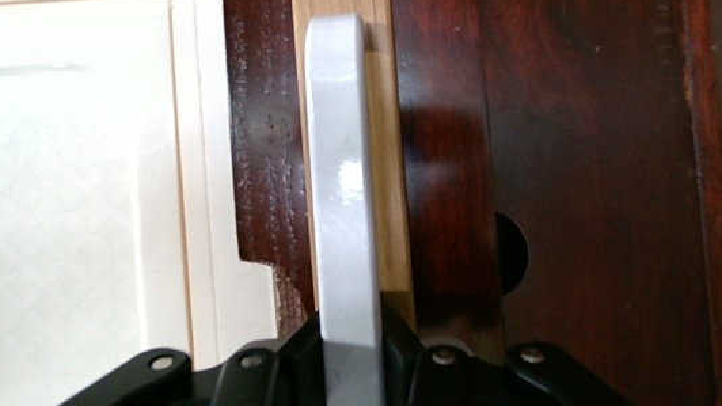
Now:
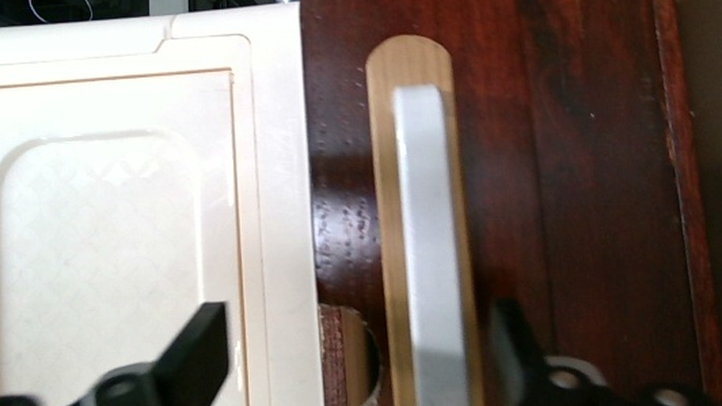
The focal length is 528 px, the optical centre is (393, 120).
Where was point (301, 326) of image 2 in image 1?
[254, 291]
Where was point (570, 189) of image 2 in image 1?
[569, 135]
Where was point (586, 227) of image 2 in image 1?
[586, 179]
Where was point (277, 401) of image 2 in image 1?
hidden
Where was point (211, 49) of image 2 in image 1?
out of view
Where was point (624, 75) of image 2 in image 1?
[637, 1]
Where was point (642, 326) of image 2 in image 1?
[647, 293]
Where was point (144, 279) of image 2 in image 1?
[73, 236]
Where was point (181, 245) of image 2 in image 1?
[114, 198]
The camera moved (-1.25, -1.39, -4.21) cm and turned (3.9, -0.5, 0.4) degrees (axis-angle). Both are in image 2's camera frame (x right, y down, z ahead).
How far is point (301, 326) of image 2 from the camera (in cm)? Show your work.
Same point in image 1: (254, 291)
Lens distortion: small
Without the rotation = (254, 291) rotated by (-3.9, 0.5, -0.4) degrees = (257, 332)
Parallax in x = 257 - 301 = -44 px
Pixels from centre = 257 - 393 = -136 px
Depth = (focal length × move right - pixels from centre × move ahead) / parallax = (528 × (-1.25) - (-136) × (-4.21)) / (-44) = (-660 - 572.56) / (-44) = -1232.56 / (-44) = 28.0 cm
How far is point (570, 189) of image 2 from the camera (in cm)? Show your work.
Same point in image 1: (569, 135)
Lens distortion: small
Without the rotation = (569, 135) rotated by (-3.9, 0.5, -0.4) degrees = (575, 170)
Parallax in y = 170 - 189 = -19 px
Pixels from centre = 170 - 120 = 50 px
Depth = (focal length × move down - pixels from centre × move ahead) / parallax = (528 × (-1.39) - 50 × (-4.21)) / (-19) = (-733.92 - (-210.5)) / (-19) = -523.42 / (-19) = 27.5 cm
